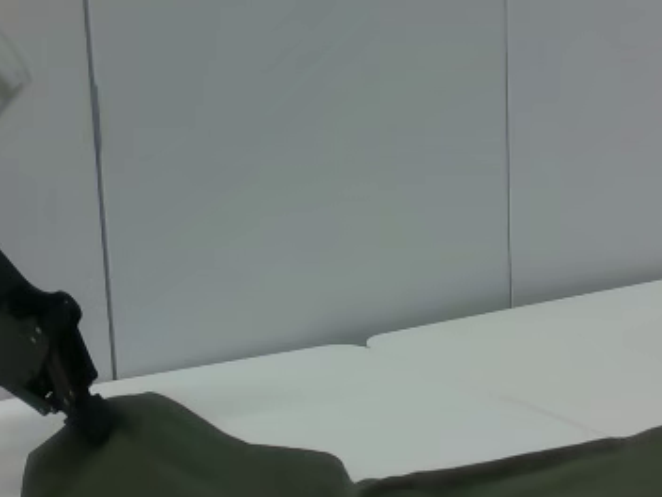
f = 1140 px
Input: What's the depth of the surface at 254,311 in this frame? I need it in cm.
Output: 95.1
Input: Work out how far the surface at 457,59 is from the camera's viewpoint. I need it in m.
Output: 1.014
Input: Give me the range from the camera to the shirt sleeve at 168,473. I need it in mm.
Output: 650
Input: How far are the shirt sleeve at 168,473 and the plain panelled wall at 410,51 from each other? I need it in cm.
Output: 48.0
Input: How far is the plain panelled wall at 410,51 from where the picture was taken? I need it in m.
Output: 0.988
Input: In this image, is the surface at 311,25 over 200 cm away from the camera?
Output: No
